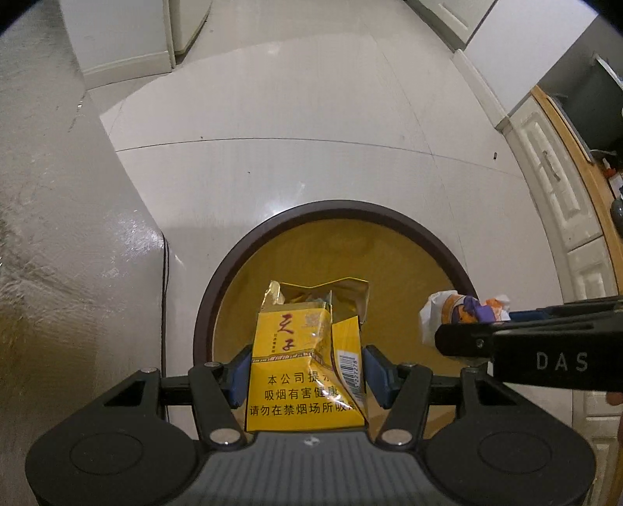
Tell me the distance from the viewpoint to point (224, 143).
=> Seen from the camera, point (224, 143) lies at a depth of 0.53 meters.
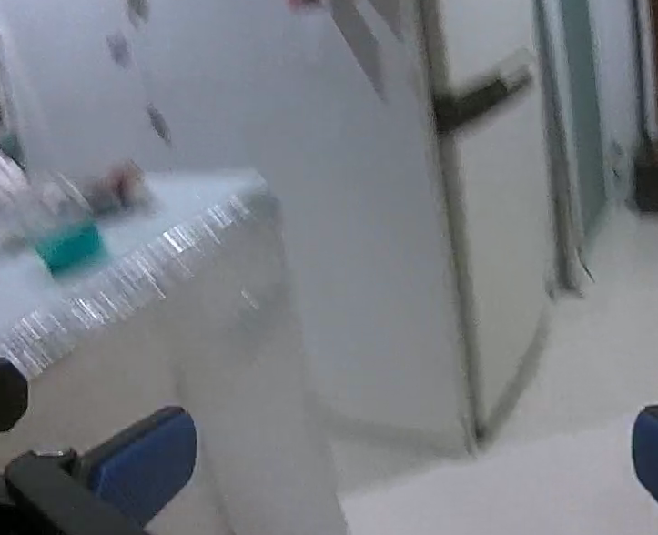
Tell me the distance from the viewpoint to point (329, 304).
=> Seen from the camera, point (329, 304) lies at a depth of 1.32 meters.
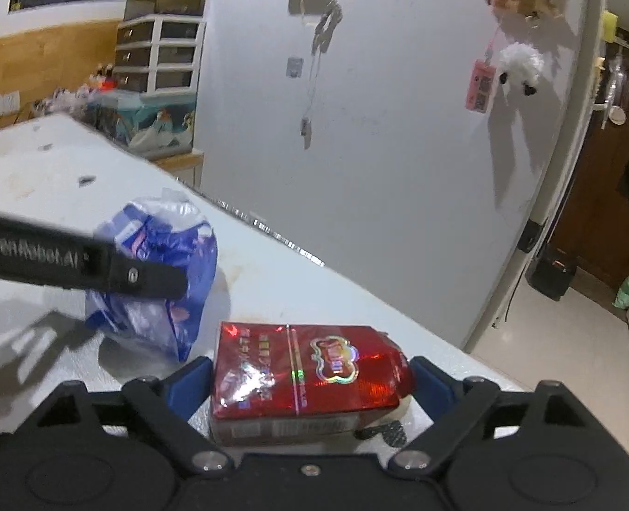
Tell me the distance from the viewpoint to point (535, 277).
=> Seen from the camera, point (535, 277) lies at a depth of 1.79 meters.
